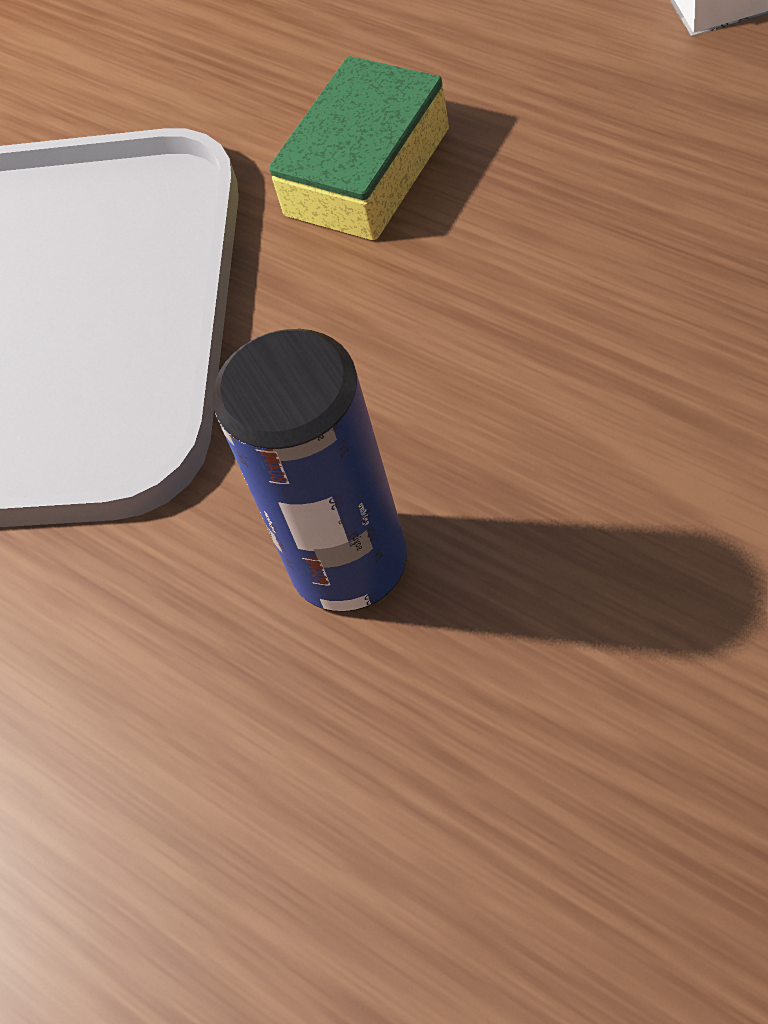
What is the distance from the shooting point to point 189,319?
0.67 metres

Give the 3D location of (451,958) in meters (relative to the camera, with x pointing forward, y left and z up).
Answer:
(0.491, -0.025, -0.165)

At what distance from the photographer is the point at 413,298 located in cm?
66.0

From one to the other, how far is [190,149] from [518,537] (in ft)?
1.01

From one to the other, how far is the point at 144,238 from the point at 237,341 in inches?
3.65

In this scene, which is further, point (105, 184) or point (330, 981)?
point (105, 184)

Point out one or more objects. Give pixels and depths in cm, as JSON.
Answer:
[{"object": "can", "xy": [313, 466], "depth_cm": 47.6}]

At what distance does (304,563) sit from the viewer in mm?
537

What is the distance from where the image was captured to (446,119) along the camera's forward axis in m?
0.71

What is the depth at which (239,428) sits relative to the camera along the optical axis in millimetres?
467

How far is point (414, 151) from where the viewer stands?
0.69m

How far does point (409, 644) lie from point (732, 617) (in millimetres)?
134

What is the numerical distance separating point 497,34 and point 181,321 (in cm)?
25.4

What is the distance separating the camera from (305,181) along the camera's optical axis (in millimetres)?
668

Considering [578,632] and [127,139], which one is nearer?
[578,632]

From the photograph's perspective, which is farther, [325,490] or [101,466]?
[101,466]

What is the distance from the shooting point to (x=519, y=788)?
521 millimetres

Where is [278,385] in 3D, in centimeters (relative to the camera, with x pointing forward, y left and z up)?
(47.3, 3.8, 4.5)
